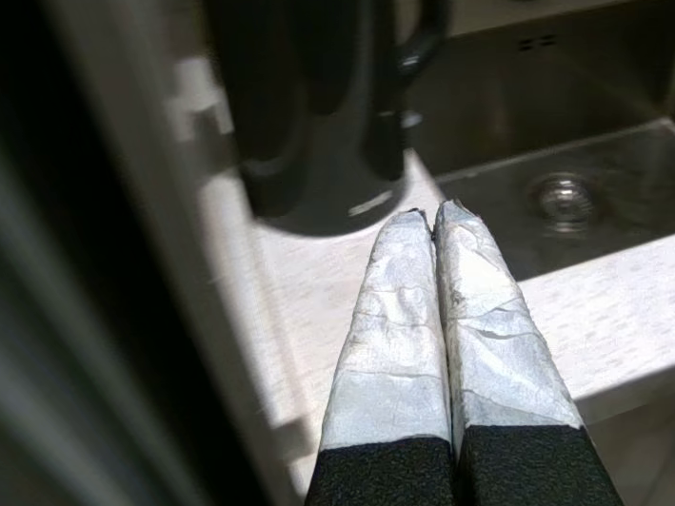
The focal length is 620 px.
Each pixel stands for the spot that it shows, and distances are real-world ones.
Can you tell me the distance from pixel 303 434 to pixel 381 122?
22.6 centimetres

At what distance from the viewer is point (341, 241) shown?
1.559 ft

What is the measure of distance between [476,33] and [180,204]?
0.623 metres

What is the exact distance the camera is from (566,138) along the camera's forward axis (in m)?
0.867

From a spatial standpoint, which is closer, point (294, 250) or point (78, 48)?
point (78, 48)

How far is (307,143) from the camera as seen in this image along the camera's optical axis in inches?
16.76

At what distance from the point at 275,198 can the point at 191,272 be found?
0.796 ft

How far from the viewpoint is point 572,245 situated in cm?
74.7

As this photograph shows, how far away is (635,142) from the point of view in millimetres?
871

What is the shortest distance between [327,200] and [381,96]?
0.084m

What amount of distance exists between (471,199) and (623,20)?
0.976ft

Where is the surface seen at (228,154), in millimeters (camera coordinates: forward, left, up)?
(483, 83, 75)

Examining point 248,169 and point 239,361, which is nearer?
point 239,361

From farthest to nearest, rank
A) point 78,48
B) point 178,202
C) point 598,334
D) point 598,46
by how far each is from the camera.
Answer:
1. point 598,46
2. point 598,334
3. point 178,202
4. point 78,48

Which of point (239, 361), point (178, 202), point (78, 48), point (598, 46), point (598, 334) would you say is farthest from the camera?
point (598, 46)

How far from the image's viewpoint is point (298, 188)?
1.483 ft

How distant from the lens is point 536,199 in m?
0.810

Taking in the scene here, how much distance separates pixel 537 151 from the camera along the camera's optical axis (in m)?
0.867

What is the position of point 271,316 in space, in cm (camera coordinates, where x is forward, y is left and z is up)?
(42.0, 4.4, -4.3)

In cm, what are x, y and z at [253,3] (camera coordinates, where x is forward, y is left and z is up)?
(35.9, 4.7, 14.3)

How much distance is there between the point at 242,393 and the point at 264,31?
0.214 metres

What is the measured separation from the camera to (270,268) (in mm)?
462

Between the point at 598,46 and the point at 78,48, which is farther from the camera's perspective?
the point at 598,46
